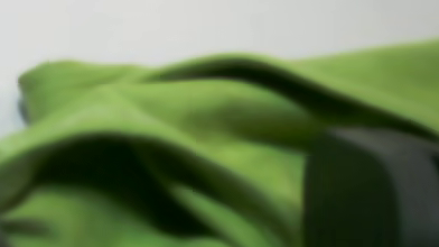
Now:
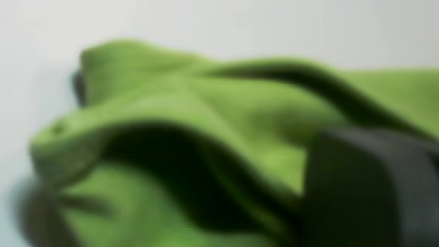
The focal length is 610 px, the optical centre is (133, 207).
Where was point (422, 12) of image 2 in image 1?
out of view
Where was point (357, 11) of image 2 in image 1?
[328, 4]
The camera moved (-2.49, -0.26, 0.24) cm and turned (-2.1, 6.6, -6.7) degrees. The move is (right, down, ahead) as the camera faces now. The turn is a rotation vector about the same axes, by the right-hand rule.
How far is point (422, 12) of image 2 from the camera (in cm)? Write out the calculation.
Same point in image 1: out of view, so can't triangulate
Estimated depth ≈ 21.5 cm
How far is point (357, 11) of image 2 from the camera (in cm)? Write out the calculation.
Same point in image 1: (328, 4)
Lens distortion: small
Without the rotation = (328, 4) rotated by (2.1, -6.6, 6.7) degrees = (278, 6)
Shift in x = 278 − 357 = -79 px
Pixels from centre = 278 − 133 = 145 px
Depth = (focal length × move right − pixels from centre × move ahead) / shift = (610 × (-2.49) − 145 × 0.24) / (-79) = (-1518.9 − 34.8) / (-79) = -1553.7 / (-79) = 19.7 cm
